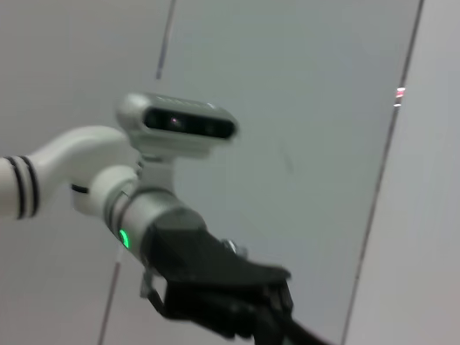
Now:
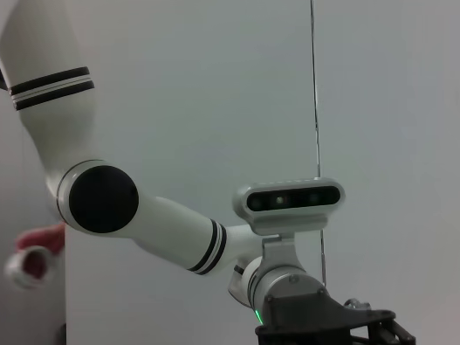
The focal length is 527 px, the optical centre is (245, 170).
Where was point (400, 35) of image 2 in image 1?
[253, 73]
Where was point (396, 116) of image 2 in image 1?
[227, 150]
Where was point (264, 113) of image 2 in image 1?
[97, 110]
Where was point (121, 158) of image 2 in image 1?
out of view
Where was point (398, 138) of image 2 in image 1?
[222, 171]
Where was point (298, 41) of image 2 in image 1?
[153, 45]
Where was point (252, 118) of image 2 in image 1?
[83, 110]
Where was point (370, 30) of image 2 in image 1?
[227, 58]
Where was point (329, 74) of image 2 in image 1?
[175, 90]
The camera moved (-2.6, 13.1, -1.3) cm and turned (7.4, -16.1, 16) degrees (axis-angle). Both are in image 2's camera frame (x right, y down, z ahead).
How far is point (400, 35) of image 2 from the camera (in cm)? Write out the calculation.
In image 1: (253, 73)
Lens distortion: small
Corrected for the turn = (253, 73) rotated by (-7.4, 16.1, -16) degrees = (384, 120)
Disparity in y = 120 − 35 = 85 px
Pixels from centre = 120 − 170 = -50 px
Depth = (focal length × move down − pixels from centre × move ahead) ÷ disparity = (527 × 13.1 − (-50) × (-1.3)) ÷ 85 = (6903.7 − 65) ÷ 85 = 6838.7 ÷ 85 = 80.5 cm
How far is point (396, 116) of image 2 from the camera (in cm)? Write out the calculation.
In image 1: (227, 150)
Lens distortion: small
Corrected for the turn = (227, 150) rotated by (-7.4, 16.1, -16) degrees = (381, 203)
Disparity in y = 203 − 116 = 87 px
Pixels from centre = 203 − 170 = 33 px
Depth = (focal length × move down − pixels from centre × move ahead) ÷ disparity = (527 × 13.1 − 33 × (-1.3)) ÷ 87 = (6903.7 − (-42.9)) ÷ 87 = 6946.6 ÷ 87 = 79.8 cm
